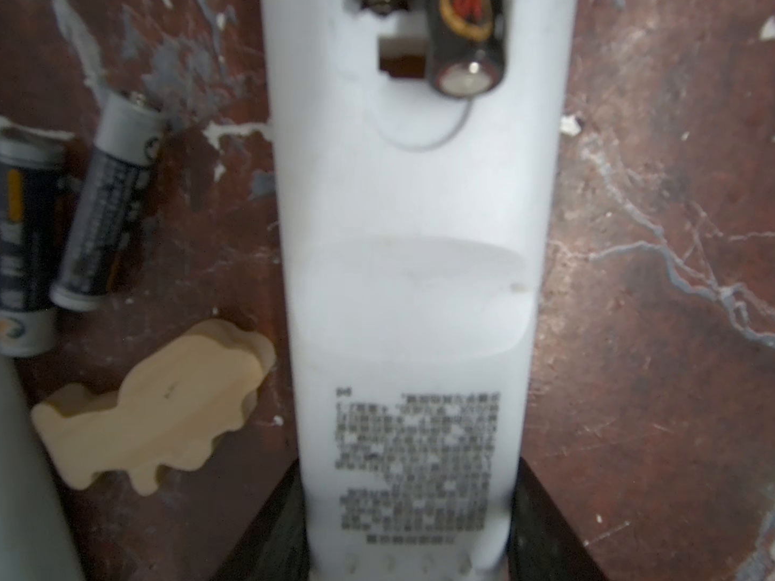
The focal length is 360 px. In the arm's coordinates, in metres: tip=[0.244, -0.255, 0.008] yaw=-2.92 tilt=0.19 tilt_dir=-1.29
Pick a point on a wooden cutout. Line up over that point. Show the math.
Wooden cutout: pixel (183, 399)
Spot straight below the gripper: (408, 480)
Gap right in the image ≈ -0.050 m
Gap up in the image ≈ 0.027 m
Image right, in the arm's axes = (cos(yaw), sin(yaw)) = (cos(-2.92), sin(-2.92)) = (-0.976, -0.220)
Image up, in the arm's axes = (-sin(yaw), cos(yaw)) = (0.220, -0.976)
Move = gap right × image right + gap up × image up = -0.050 × (-0.976, -0.220) + 0.027 × (0.220, -0.976) = (0.055, -0.015) m
New position = tip + move = (0.244, -0.255) + (0.055, -0.015) = (0.299, -0.270) m
Length of the move = √(0.055² + (-0.015)²) = 0.057 m
Already lined up (within 0.02 m)? 0.057 ≥ 0.02, so no
